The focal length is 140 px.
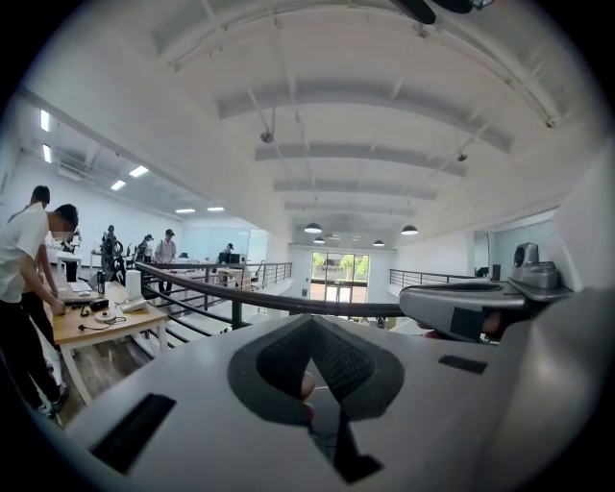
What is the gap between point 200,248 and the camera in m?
5.044

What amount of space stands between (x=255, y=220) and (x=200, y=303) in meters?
2.424

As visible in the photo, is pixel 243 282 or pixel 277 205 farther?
pixel 277 205

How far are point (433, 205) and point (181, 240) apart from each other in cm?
1021.8

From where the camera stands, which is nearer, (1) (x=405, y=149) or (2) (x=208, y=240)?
(1) (x=405, y=149)

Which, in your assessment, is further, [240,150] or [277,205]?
[277,205]

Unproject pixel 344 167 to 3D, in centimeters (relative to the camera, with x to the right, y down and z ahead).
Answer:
(95.4, -205.0, 360.5)

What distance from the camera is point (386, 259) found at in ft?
21.582

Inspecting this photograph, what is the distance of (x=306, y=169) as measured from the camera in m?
3.799

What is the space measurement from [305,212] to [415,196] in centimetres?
432.1

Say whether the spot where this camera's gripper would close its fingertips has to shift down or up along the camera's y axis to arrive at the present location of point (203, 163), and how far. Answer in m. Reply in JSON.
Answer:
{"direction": "up", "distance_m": 1.310}

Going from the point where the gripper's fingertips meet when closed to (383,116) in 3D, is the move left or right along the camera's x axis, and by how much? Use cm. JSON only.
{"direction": "right", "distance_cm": 128.9}

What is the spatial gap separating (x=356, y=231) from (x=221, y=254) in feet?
18.268

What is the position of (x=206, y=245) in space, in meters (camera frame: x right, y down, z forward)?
(-4.066, 0.077, 5.054)

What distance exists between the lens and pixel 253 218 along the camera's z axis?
3683mm

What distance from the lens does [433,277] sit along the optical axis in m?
4.183

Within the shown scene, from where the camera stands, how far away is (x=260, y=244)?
17.003 ft

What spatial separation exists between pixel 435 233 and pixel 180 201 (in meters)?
9.669

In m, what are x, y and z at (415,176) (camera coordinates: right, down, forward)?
(3.022, -1.914, 3.372)

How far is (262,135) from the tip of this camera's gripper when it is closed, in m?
2.243

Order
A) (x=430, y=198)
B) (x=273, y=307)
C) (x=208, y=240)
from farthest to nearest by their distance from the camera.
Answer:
(x=208, y=240)
(x=430, y=198)
(x=273, y=307)

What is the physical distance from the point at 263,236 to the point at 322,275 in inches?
130.15

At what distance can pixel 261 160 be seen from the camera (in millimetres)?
3188

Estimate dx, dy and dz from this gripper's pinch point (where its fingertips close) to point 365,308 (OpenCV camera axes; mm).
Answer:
(320, 327, 662)

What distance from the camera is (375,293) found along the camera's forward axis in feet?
21.289

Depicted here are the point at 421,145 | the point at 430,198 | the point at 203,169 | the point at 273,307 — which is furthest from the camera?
the point at 430,198

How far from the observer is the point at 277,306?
0.822 m
